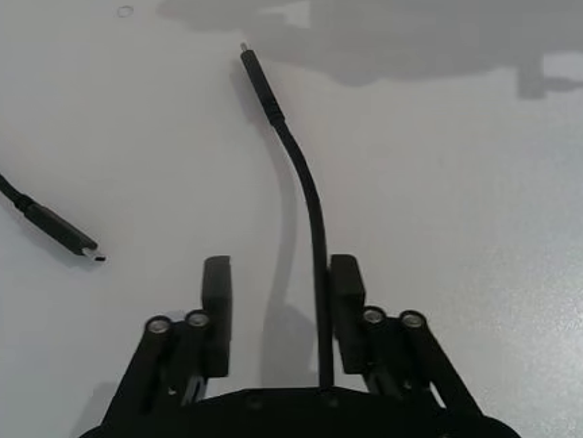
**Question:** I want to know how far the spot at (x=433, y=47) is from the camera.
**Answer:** about 26.1 cm

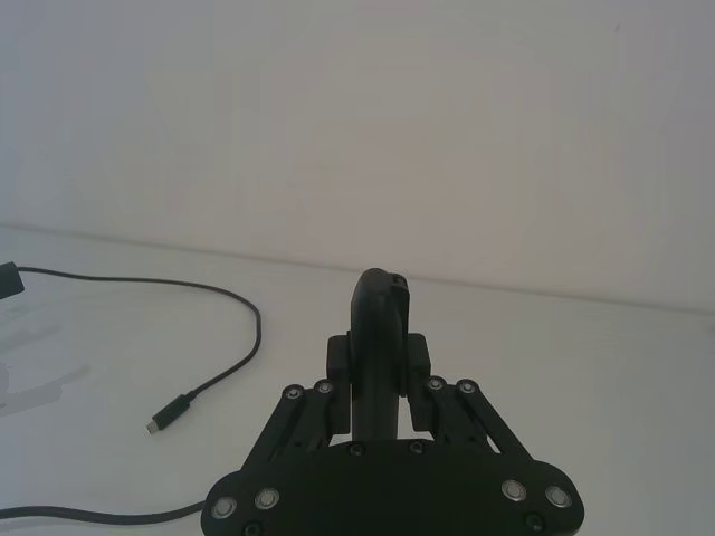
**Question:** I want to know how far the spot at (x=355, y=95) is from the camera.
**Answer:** about 47.8 cm

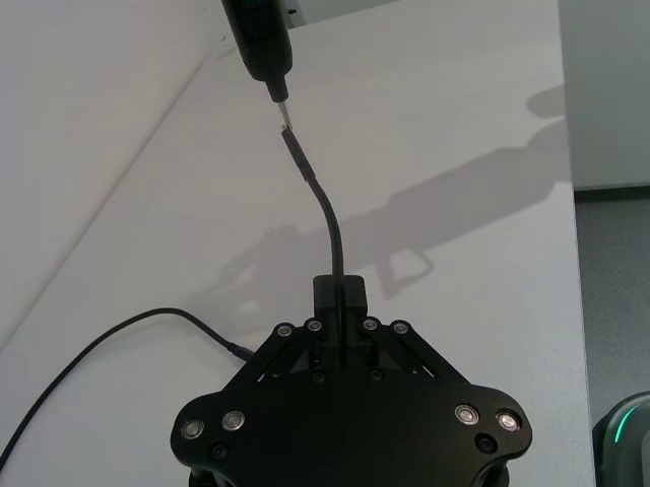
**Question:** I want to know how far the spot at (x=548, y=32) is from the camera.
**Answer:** about 47.7 cm

